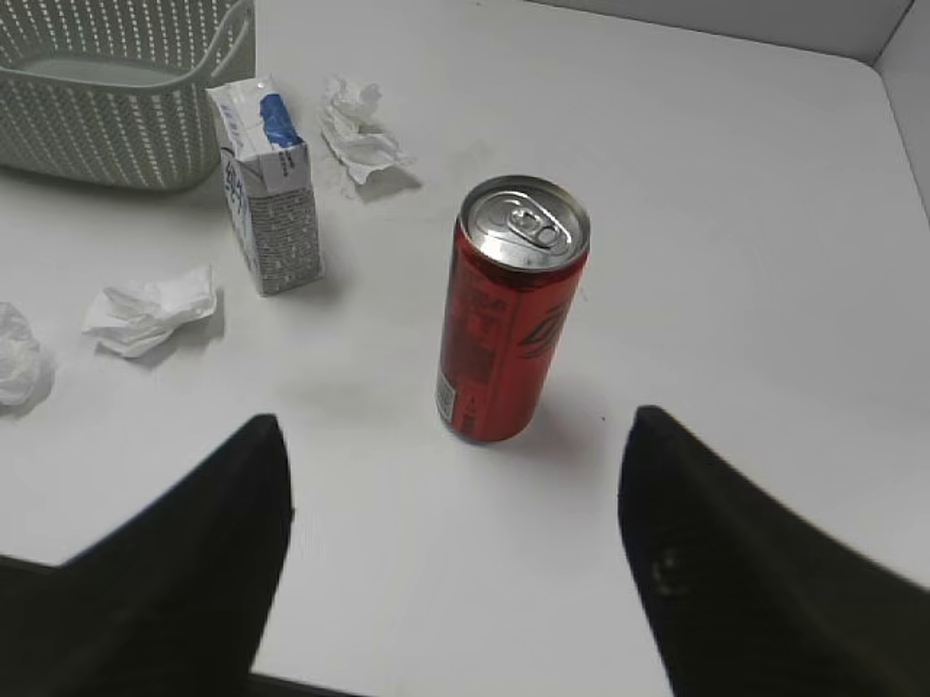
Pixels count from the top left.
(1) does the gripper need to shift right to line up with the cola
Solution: yes
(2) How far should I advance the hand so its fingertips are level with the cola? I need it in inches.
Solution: roughly 6.3 in
